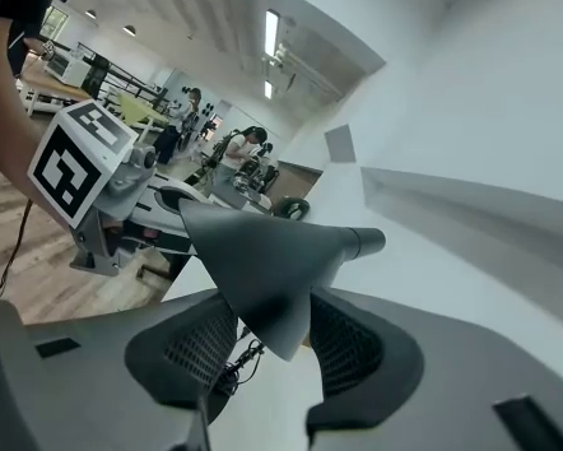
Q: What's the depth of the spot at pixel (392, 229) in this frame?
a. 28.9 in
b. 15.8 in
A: a
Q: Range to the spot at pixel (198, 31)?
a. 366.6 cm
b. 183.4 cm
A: a
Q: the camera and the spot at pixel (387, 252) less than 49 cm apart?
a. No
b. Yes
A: a
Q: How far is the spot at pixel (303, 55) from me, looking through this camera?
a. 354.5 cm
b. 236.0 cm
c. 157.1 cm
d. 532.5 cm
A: b
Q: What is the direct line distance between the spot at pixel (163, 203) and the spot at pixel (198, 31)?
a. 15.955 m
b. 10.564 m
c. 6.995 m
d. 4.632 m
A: c
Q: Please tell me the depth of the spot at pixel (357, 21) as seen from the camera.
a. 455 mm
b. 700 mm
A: b
